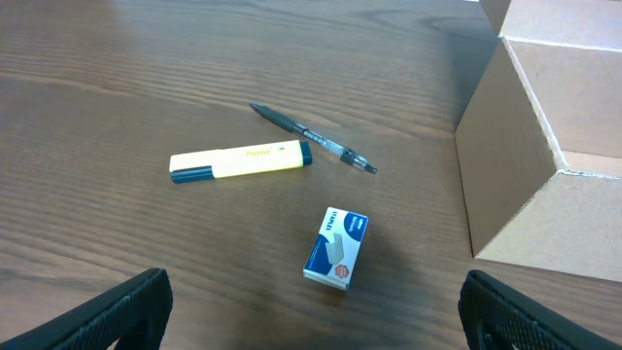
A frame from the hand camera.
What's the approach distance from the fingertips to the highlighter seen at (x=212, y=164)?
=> about 164 millimetres
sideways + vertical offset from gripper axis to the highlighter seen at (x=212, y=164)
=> left 82 millimetres, down 34 millimetres
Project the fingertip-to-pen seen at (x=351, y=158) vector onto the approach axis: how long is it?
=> about 184 millimetres
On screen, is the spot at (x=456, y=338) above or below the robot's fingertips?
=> below
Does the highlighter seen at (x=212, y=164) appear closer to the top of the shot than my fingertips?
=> yes
